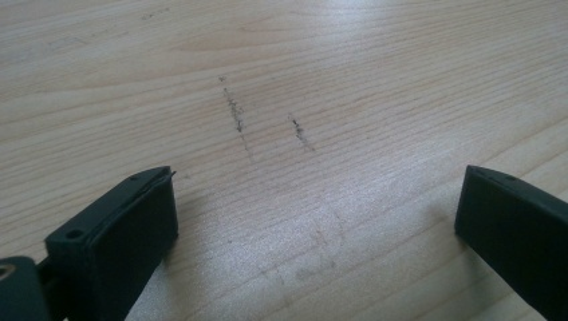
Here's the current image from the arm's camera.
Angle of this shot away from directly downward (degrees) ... 26 degrees
